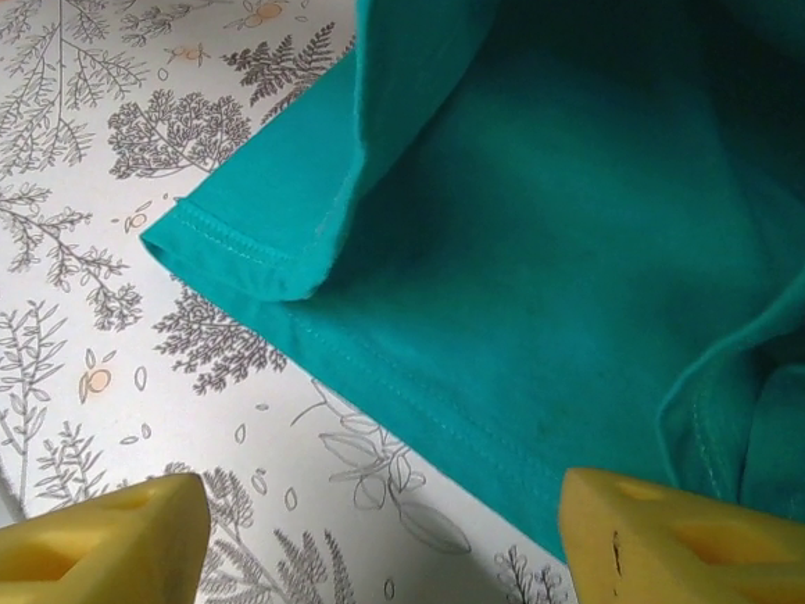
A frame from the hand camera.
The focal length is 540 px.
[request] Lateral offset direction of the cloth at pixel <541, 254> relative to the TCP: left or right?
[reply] Right
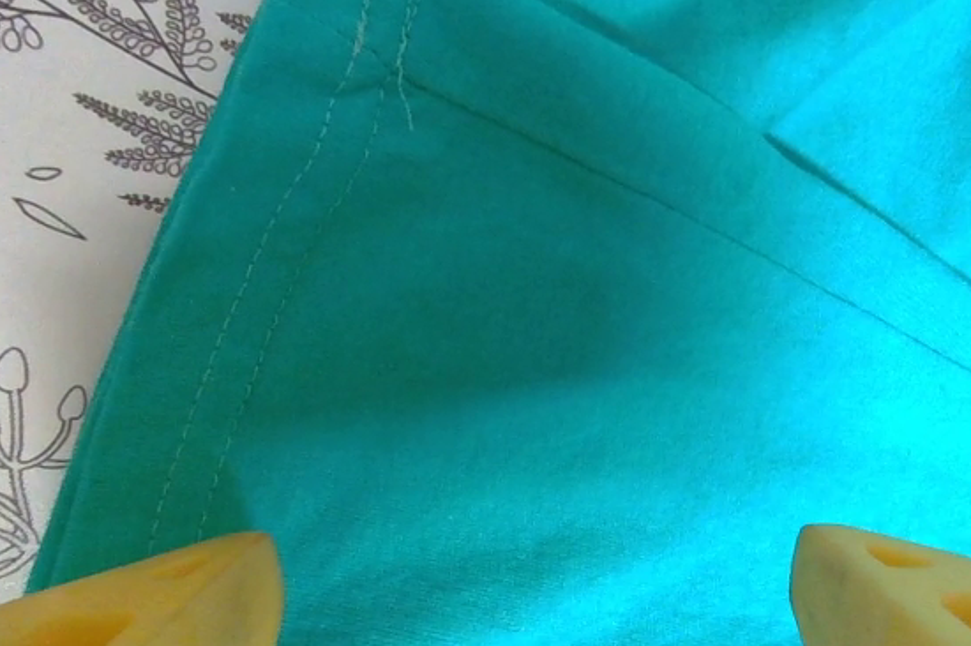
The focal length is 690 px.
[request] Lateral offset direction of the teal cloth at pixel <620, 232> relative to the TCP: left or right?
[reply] Right
